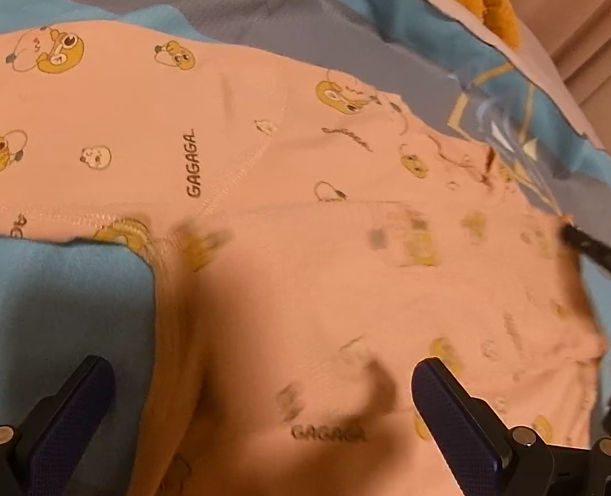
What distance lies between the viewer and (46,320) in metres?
0.089

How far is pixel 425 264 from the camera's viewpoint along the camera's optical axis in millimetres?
180

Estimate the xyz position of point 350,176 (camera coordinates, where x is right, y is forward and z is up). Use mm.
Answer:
(24, 182, 37)

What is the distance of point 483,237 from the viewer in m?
0.222

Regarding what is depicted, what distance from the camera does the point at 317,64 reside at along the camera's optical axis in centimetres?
22.9

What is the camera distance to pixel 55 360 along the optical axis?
8.5 cm

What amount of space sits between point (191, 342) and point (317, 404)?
0.162 ft

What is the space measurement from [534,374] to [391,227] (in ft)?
0.476

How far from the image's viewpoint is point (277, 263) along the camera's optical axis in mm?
136

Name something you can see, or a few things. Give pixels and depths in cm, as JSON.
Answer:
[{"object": "small peach garment", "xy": [208, 140], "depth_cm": 14.8}]

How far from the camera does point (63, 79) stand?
0.126 meters

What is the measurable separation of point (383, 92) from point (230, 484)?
0.842 ft

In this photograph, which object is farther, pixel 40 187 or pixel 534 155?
pixel 534 155

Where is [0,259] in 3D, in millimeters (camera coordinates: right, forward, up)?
(-103, 88, -3)

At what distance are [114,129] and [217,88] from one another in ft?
0.201

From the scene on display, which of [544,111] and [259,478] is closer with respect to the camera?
[259,478]

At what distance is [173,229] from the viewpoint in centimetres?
12.1

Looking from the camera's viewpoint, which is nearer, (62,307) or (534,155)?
(62,307)
